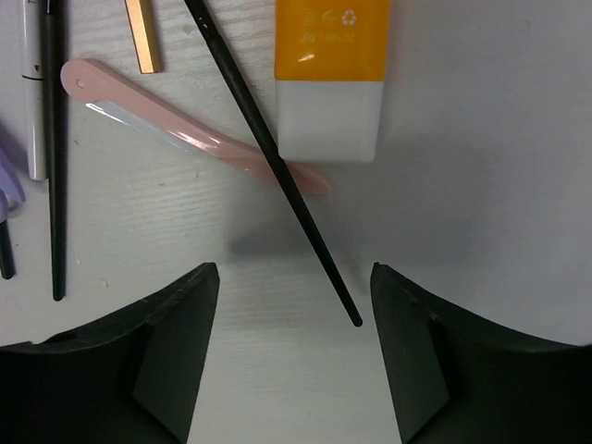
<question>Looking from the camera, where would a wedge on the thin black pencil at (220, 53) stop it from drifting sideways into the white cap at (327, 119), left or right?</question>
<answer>right</answer>
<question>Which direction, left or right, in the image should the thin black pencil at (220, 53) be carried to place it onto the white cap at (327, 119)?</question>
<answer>right</answer>
